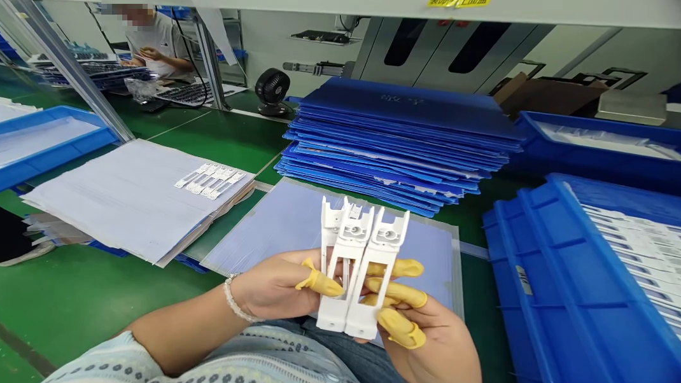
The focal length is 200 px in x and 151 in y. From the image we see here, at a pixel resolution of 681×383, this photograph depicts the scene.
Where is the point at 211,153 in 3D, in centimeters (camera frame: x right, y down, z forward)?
(-79.0, -32.1, 107.8)

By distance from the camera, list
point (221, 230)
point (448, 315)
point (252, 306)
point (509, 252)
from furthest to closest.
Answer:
point (509, 252) → point (221, 230) → point (448, 315) → point (252, 306)

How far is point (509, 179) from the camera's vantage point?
107.4 centimetres

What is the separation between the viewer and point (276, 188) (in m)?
0.57

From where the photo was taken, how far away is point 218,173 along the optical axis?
19.84 inches

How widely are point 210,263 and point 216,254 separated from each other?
0.091 feet

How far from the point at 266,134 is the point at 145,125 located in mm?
729

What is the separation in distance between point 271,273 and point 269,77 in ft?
3.42

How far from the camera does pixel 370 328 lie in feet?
0.57

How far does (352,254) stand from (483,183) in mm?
1160

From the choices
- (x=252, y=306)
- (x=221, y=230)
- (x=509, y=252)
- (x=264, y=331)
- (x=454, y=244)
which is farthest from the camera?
(x=454, y=244)

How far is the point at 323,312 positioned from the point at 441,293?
0.40 metres

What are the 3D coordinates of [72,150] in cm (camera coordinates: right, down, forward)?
(-88.3, -19.3, 44.1)

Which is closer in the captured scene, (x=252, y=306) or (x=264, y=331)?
(x=252, y=306)

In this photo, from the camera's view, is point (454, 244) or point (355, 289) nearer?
point (355, 289)

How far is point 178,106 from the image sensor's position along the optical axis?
0.92 meters

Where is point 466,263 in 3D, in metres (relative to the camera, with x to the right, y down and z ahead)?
(0.276, 0.225, 0.566)

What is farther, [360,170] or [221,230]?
[360,170]

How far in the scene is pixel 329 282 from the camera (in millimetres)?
161

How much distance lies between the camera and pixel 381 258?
18.3 centimetres

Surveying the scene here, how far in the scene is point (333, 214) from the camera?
0.19 m

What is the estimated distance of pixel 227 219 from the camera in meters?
0.46

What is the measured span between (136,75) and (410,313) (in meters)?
1.68
